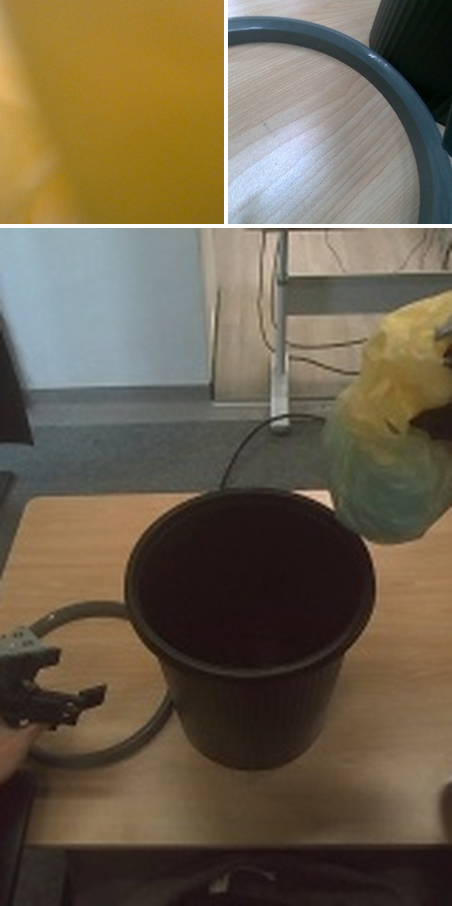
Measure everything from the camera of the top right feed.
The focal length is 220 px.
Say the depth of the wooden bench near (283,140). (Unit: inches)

7

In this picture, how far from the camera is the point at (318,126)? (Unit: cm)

18

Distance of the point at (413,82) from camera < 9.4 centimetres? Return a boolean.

false

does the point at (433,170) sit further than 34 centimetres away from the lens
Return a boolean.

false

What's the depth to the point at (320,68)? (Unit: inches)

8

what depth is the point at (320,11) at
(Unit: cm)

26

